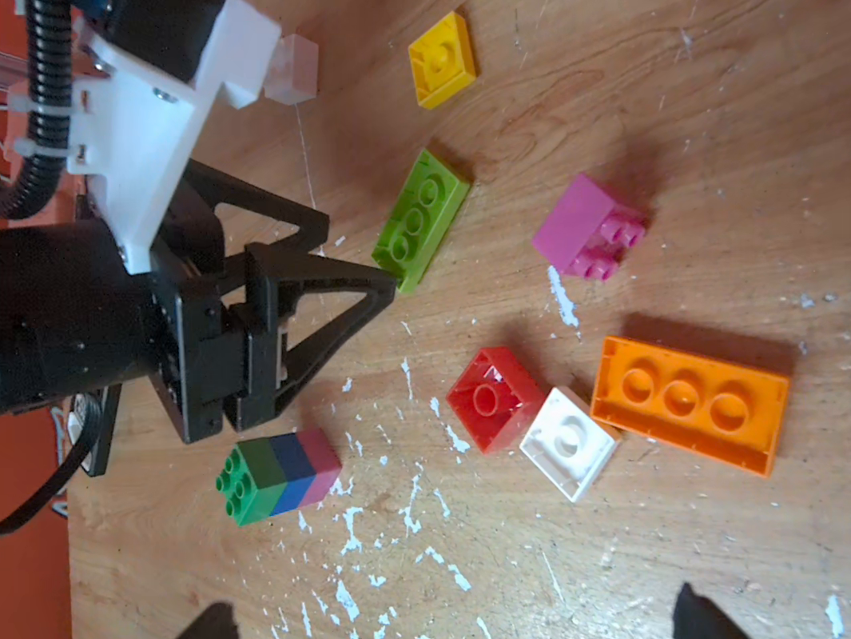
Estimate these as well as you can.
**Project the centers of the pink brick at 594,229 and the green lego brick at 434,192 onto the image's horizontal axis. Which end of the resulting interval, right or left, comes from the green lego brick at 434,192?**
Left

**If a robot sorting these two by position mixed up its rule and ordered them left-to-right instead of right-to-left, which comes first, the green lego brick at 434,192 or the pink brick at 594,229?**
The green lego brick

